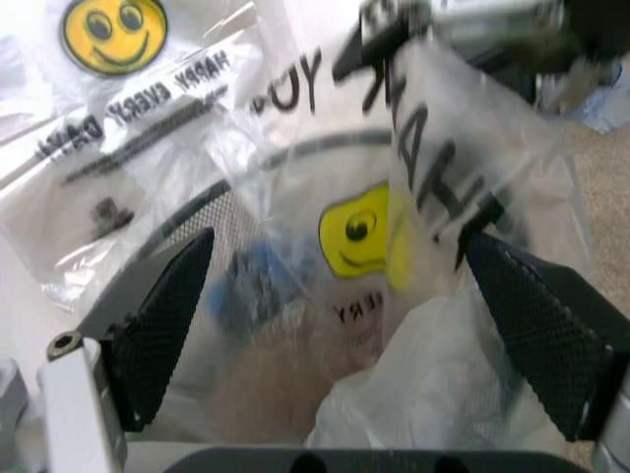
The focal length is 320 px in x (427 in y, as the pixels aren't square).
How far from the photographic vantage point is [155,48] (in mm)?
359

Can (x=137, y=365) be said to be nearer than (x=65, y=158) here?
Yes

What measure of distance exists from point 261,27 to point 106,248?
280mm

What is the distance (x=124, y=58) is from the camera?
33.6 cm

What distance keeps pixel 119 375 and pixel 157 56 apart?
363mm

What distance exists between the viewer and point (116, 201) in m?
0.334

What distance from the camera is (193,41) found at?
38.5cm

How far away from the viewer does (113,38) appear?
32.9 cm

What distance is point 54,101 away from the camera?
28.9 centimetres

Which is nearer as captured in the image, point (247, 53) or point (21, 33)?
point (21, 33)

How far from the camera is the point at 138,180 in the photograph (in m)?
0.341

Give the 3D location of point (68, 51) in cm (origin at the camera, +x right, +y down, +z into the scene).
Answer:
(-22.9, -12.9, 29.3)

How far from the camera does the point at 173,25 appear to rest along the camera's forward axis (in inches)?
14.55

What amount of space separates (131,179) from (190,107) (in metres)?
0.097

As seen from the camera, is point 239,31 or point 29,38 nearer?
point 29,38

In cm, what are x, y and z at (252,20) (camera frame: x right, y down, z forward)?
(-8.2, -21.3, 41.7)

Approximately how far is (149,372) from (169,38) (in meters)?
0.369
